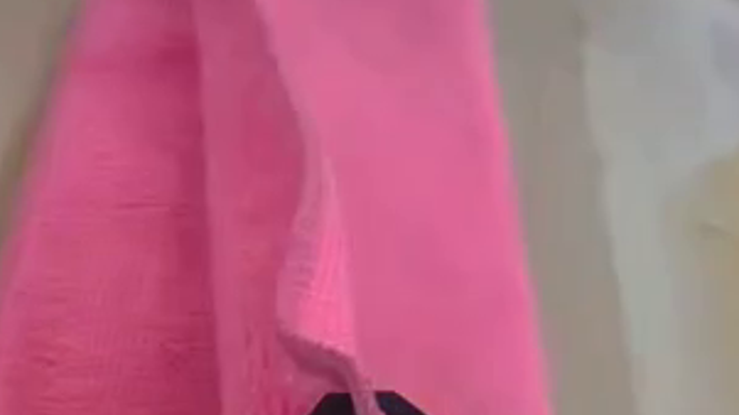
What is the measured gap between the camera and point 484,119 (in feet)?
0.927

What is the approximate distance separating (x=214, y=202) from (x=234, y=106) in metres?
0.031

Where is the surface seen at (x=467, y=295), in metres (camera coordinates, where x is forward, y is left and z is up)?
(0.224, -0.027, -0.025)

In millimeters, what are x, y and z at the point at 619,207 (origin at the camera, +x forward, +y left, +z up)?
(314, -93, -1)

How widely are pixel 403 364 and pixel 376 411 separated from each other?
10.4 centimetres

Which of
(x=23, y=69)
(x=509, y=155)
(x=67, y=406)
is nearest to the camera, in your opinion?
(x=67, y=406)

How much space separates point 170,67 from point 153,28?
0.017 metres

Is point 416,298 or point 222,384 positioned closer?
point 222,384

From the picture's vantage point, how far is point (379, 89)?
10.46 inches

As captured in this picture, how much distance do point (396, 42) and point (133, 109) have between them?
0.108 meters

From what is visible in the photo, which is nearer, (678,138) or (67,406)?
(67,406)

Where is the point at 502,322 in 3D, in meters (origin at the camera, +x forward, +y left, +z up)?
(0.225, -0.036, -0.032)

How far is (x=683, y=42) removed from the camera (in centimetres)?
44.9

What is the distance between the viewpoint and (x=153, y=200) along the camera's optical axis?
0.639 feet

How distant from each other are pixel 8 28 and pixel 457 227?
0.141 metres

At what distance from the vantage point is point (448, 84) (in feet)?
0.932

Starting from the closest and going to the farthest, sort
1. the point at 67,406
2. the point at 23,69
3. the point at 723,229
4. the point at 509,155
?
1. the point at 67,406
2. the point at 23,69
3. the point at 509,155
4. the point at 723,229

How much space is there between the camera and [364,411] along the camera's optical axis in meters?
0.095

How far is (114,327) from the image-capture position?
0.551 ft

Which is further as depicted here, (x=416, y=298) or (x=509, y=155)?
(x=509, y=155)

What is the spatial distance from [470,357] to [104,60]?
0.129 metres

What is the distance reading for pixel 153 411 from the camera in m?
0.160

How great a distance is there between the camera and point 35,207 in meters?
0.183
